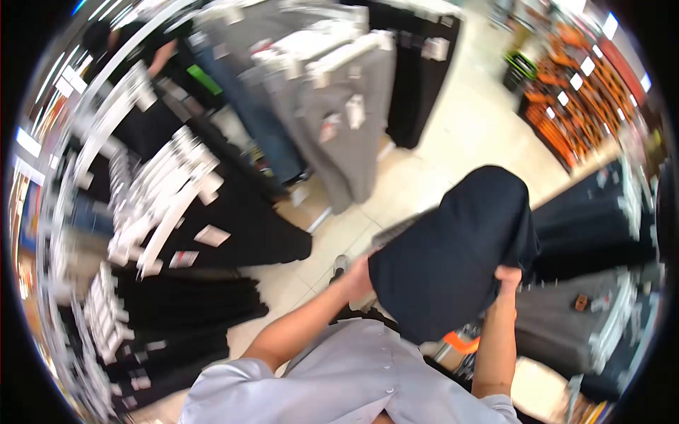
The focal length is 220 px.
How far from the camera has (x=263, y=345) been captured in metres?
0.33

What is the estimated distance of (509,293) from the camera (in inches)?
10.10

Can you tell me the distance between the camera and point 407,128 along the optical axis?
126.3 centimetres

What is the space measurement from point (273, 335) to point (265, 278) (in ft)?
3.69

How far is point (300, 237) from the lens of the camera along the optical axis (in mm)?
1325

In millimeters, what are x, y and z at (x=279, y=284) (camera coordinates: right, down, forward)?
(-397, 469, 1329)

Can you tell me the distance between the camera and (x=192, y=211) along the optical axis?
1.16 meters

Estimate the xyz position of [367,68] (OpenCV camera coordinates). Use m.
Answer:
(0.066, -0.366, 0.457)

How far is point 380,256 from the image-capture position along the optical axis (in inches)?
13.10

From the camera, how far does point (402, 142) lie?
1.42m

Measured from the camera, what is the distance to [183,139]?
0.35 meters

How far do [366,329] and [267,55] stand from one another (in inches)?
26.08

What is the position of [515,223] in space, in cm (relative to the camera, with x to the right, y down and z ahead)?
(21.4, 1.3, 20.4)

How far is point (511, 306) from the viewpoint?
0.26 metres
